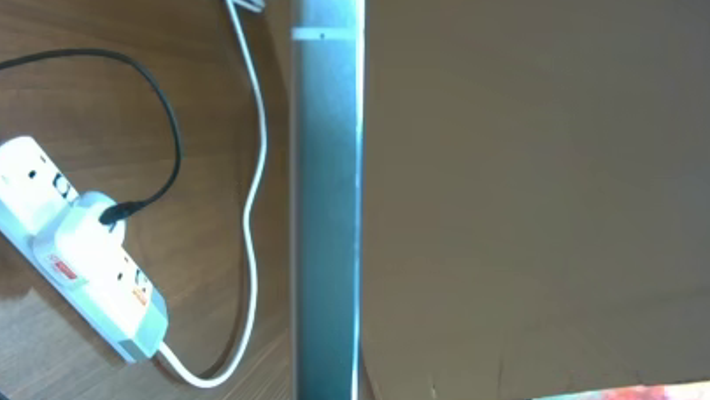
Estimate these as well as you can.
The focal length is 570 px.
Seen from the camera, point (653,314) lies at a depth of 33.8 in.
The segment joining point (205,220) and point (128,7) has a length of 9.4 in.
Of point (205,220) and point (85,285), the lower depth value goes to point (85,285).
From the viewpoint of this photo, point (323,0) is 2.4 in away.
From where the picture was taken, point (128,7) is about 23.6 in away.
The camera is separated from point (362,348) by 38.6 in.
As the crow flies, point (323,0) to point (653,314) is 36.8 in.
Point (318,42) is at a depth of 2.5 in.
